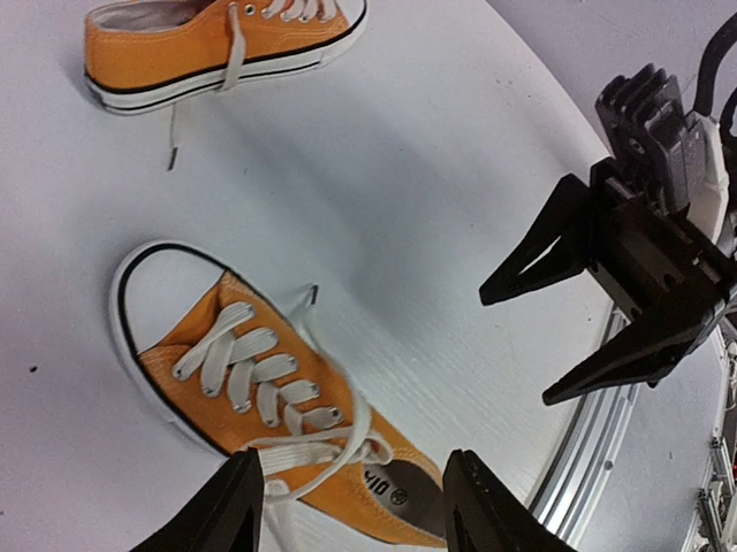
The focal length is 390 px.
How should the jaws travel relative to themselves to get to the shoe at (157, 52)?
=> left 12.5cm, up 12.4cm and forward 17.0cm
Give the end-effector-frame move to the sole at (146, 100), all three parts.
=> left 14.1cm, up 9.4cm and forward 18.1cm
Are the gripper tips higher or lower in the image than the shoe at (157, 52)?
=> lower
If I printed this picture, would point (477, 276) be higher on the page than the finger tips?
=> yes
